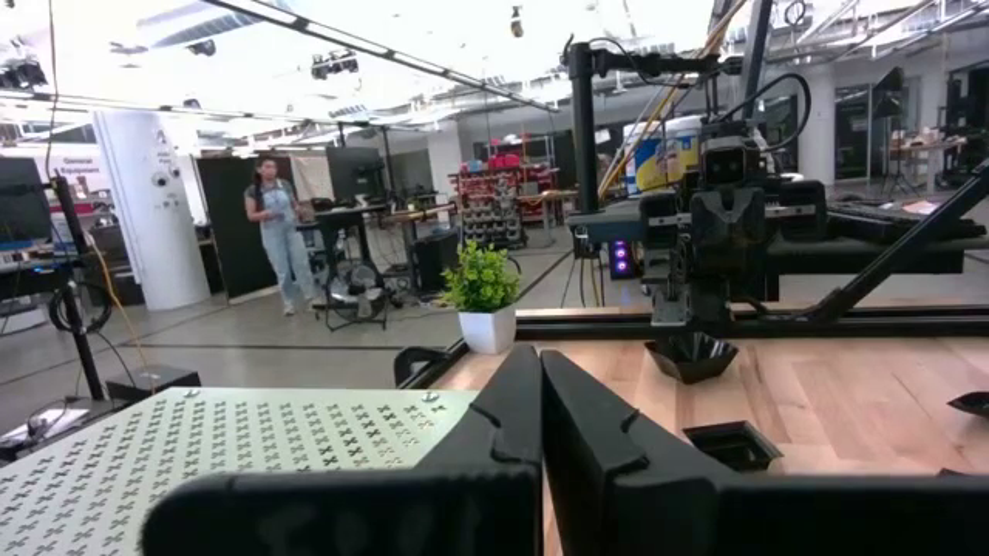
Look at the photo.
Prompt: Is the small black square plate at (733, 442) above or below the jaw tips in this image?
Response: below

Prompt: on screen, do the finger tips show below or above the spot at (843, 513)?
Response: above

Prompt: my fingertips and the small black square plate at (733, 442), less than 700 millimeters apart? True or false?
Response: true

